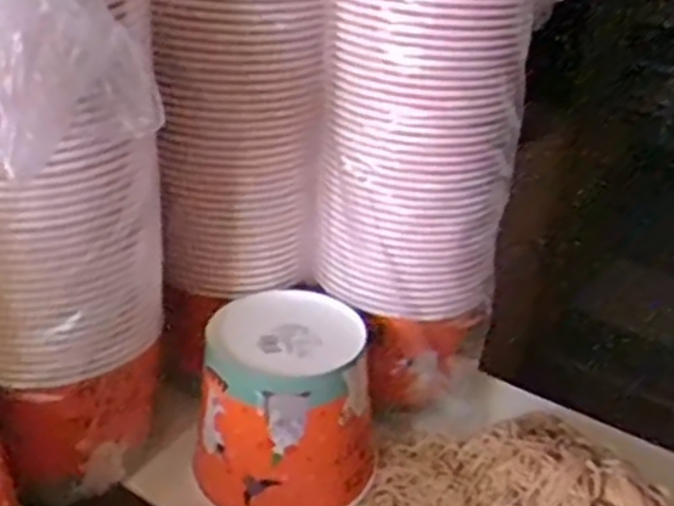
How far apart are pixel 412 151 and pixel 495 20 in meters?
0.119

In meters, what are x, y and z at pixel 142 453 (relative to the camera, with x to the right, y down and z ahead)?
(-0.167, 0.172, 0.721)

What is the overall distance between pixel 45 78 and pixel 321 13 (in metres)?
0.271

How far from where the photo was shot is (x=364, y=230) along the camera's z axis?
70.4cm

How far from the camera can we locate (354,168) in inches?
26.81

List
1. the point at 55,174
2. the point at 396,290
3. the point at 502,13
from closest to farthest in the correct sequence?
the point at 55,174 < the point at 502,13 < the point at 396,290

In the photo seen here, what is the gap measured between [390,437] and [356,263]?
18.1 cm

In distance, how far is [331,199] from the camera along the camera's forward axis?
706mm

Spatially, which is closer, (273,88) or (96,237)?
(96,237)

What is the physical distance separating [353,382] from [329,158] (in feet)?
0.608

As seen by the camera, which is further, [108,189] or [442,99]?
[442,99]

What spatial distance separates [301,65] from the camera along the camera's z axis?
666 millimetres

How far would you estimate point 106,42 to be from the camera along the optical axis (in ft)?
1.601

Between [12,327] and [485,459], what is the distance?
38.3cm

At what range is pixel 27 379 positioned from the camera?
599 millimetres

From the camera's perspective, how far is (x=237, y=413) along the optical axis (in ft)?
2.162

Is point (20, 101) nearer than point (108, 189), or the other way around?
point (20, 101)

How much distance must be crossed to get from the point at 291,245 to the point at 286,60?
16.3 cm

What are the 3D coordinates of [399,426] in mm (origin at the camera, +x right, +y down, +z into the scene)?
(60, 165, 795)

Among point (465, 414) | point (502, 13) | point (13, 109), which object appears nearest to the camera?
point (13, 109)

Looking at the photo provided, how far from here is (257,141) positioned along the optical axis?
687mm

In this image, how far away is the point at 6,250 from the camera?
1.805ft

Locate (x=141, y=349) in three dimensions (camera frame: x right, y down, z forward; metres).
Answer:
(-0.152, 0.074, 0.649)
